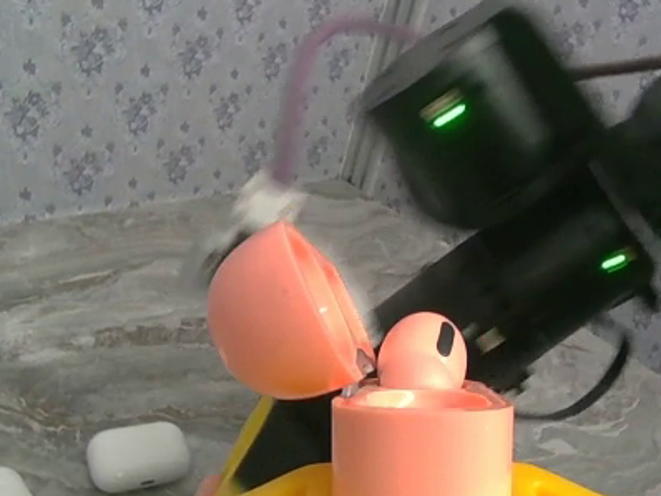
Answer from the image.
Which lies at a shorter distance from the camera: the surface at x=593, y=442 or the surface at x=45, y=156?
surface at x=593, y=442
Calculate the distance from the surface at x=45, y=156 to the surface at x=87, y=110. Report lengths in centimeters. Digits only.
6.2
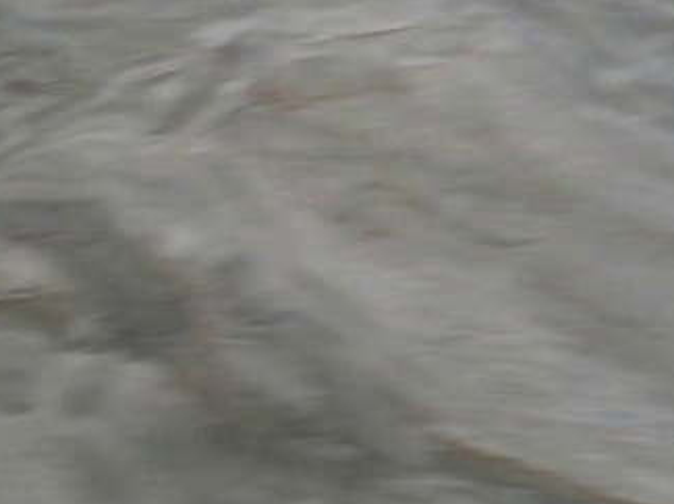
Which lies at a shorter distance from the camera: the surface at x=594, y=25 or the surface at x=496, y=214?
surface at x=496, y=214
Calculate the distance from the surface at x=625, y=90 to the surface at x=672, y=21. Report lengths in centimeters. Digits only.
5.0
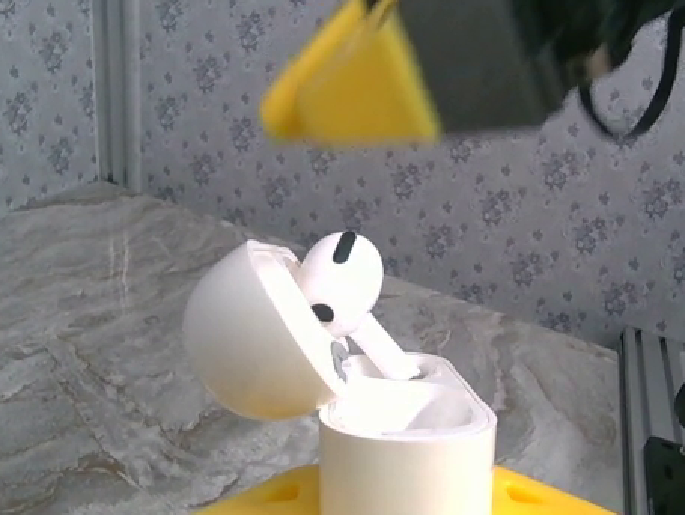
Which lies at a shorter distance from the camera: the surface at x=616, y=113 or the surface at x=468, y=416?
surface at x=468, y=416
Calculate the distance from the surface at x=473, y=479 to the surface at x=533, y=145. Report lengths in centimeters. Digits only.
65.6
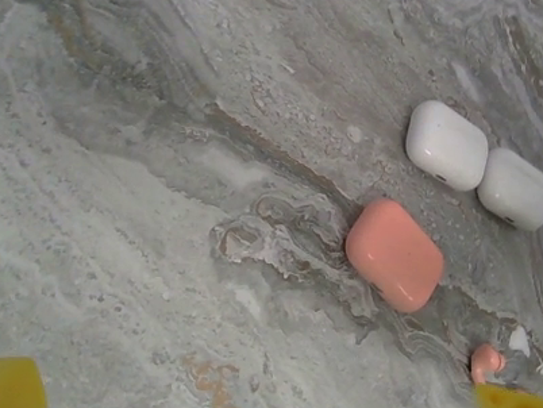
Which lies at a shorter distance from the camera: the surface at x=380, y=129 or the surface at x=192, y=396?
surface at x=192, y=396
Calculate the distance from the surface at x=192, y=396 to the surface at x=447, y=334. Report lengths in centimeters. Digits only.
16.0
